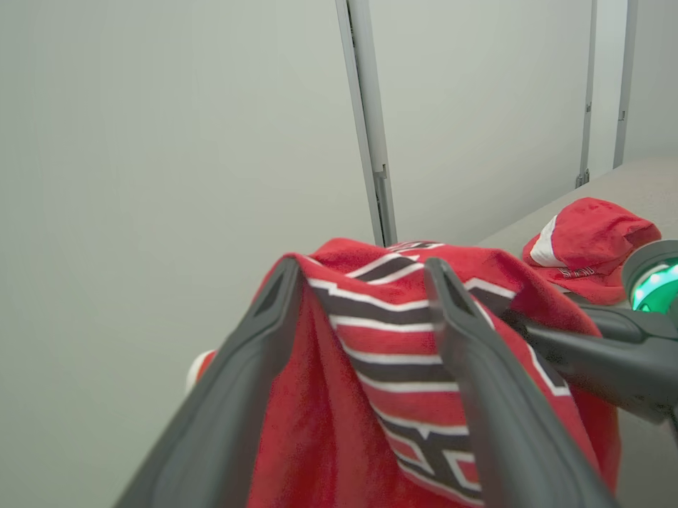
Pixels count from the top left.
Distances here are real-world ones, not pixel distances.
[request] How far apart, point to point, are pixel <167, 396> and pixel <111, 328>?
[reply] approximately 17.2 cm
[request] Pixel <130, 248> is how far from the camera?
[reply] approximately 57.7 cm
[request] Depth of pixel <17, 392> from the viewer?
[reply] approximately 54.5 cm
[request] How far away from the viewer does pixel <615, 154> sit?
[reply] approximately 115.5 cm
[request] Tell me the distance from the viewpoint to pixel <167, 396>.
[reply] approximately 67.4 cm
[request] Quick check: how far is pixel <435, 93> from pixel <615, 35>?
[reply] approximately 78.2 cm
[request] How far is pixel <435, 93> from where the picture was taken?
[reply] approximately 83.0 cm
